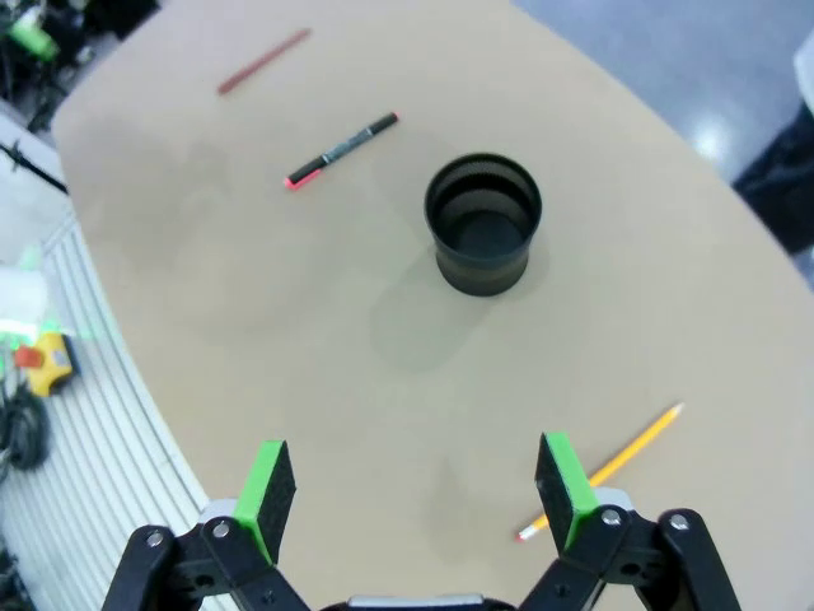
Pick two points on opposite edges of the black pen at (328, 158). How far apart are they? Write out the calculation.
True span ≈ 13.3 cm
Edges: (286, 186), (395, 114)
Apparent span = √((395 - 286)² + (186 - 114)²) = 131 px
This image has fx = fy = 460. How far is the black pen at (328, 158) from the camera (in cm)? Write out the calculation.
Distance from the camera = focal length · true span / apparent span = 460 · 13.3 / 131 = 46.7 cm
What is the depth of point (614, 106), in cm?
41.6
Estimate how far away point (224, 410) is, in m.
0.414
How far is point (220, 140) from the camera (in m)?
0.483
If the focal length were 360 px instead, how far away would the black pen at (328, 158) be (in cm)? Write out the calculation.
Distance from the camera = focal length · true span / apparent span = 360 · 13.3 / 131 = 36.5 cm
